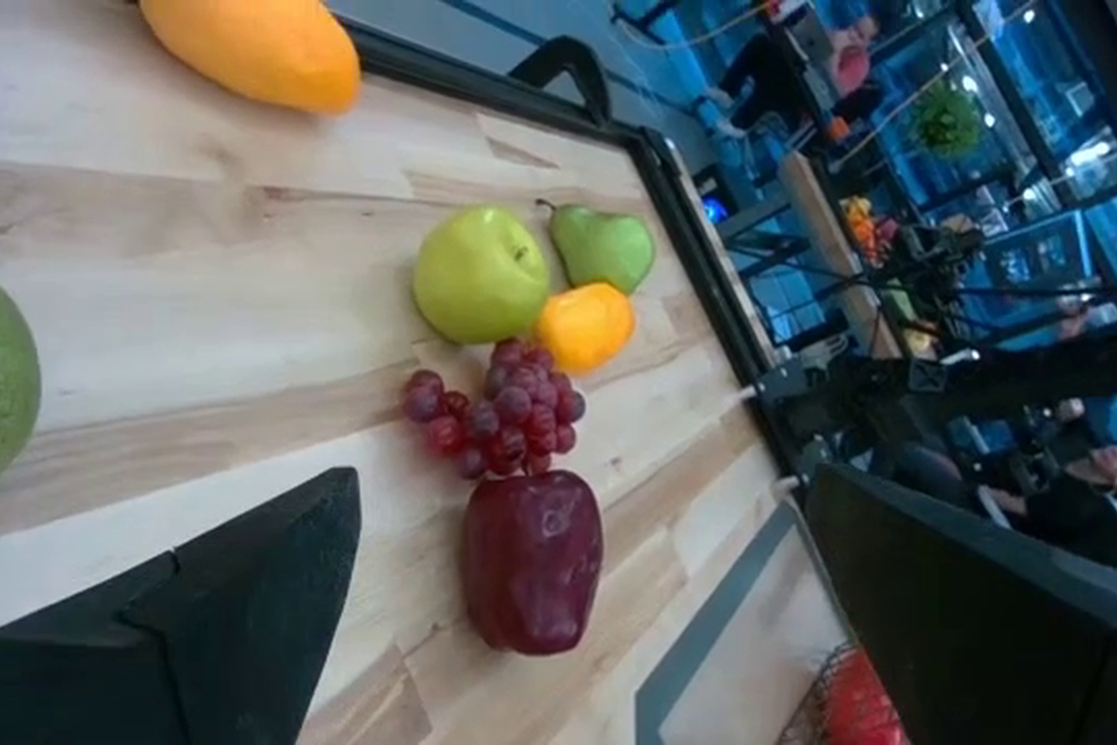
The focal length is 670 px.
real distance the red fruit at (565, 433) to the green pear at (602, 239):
19.8 cm
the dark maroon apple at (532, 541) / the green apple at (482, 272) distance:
14.5 cm
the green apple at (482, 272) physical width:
7.6 cm
